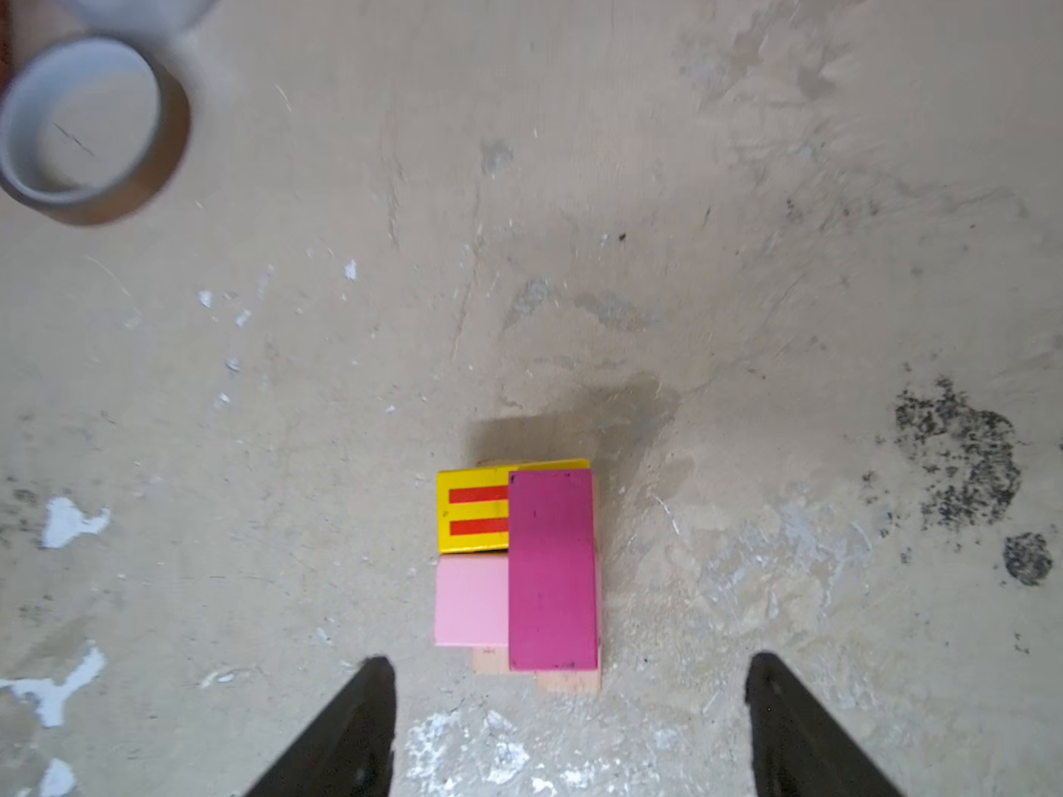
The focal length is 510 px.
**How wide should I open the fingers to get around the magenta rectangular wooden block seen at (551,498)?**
29 millimeters

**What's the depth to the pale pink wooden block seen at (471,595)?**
183 millimeters

